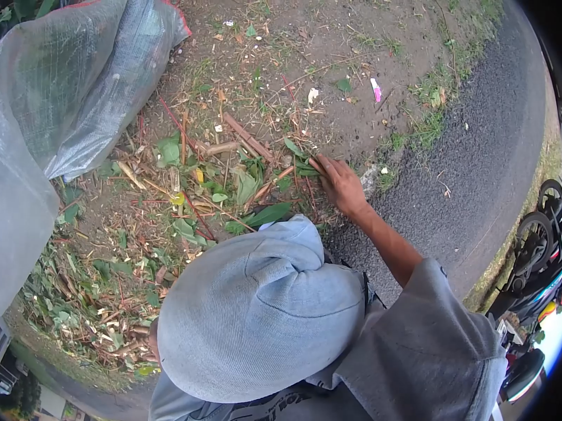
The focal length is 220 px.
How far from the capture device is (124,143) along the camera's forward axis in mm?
401

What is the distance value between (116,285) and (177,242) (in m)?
0.319

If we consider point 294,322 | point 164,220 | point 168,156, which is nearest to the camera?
point 294,322

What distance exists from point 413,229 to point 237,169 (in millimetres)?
571

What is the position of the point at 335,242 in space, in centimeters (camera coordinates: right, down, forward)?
(15.4, 9.0, 58.6)

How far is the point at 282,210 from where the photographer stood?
0.503m

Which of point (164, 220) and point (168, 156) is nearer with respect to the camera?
point (168, 156)

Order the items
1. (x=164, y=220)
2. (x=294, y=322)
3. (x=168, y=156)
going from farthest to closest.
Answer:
1. (x=164, y=220)
2. (x=168, y=156)
3. (x=294, y=322)

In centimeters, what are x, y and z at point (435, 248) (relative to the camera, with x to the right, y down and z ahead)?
(58.9, 13.8, 65.7)

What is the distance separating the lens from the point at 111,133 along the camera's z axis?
0.291 metres

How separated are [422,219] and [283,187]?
47.5 cm

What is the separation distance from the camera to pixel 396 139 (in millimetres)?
500

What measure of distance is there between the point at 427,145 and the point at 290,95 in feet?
1.413

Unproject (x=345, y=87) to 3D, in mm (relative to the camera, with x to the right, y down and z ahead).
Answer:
(163, -299, 449)

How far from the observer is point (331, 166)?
44.9 cm

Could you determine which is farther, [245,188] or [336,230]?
[336,230]

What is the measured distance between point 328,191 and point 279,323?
39.3 centimetres

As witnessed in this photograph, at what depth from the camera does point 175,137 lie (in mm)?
415

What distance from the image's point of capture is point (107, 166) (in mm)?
399

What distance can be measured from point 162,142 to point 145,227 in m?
0.239

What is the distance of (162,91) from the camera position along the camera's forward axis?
378 millimetres

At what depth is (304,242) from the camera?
40.6 centimetres
